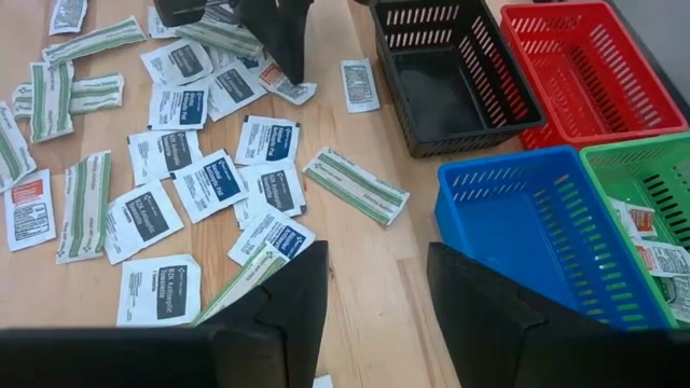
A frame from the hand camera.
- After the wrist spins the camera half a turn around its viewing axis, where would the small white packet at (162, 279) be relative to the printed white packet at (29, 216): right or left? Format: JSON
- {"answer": "left"}
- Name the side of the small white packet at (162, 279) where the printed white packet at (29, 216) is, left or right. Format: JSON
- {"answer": "left"}
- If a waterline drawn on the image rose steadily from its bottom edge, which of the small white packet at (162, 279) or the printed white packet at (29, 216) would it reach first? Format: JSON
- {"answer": "the small white packet"}
